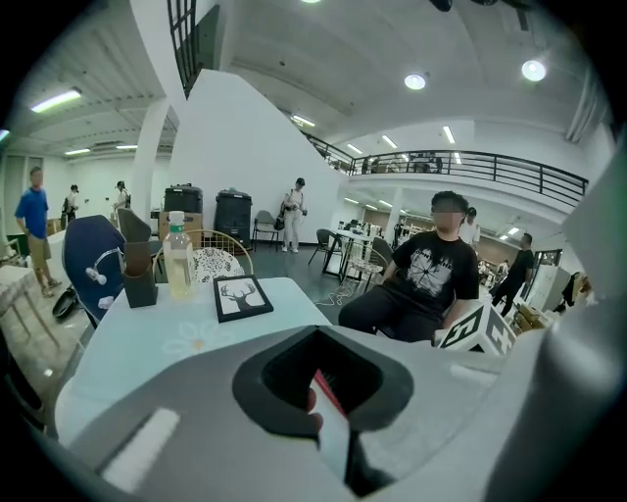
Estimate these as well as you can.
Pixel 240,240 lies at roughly 7.5 ft from the camera.
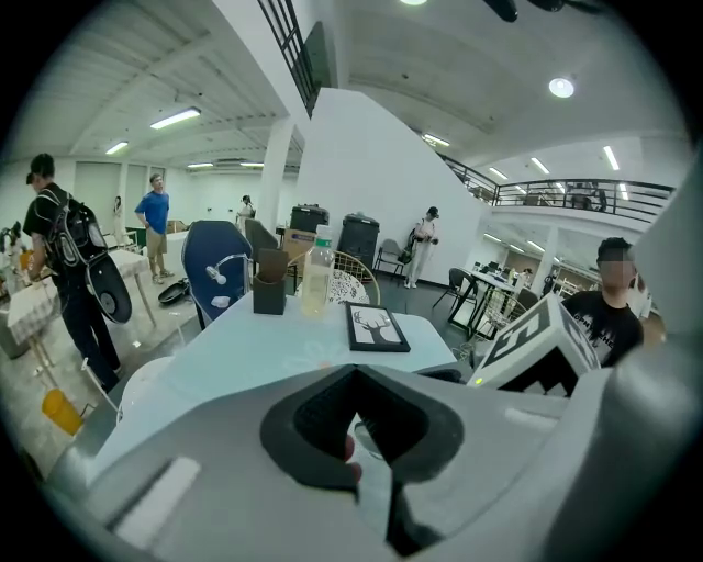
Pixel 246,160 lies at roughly 11.4 ft from the camera.
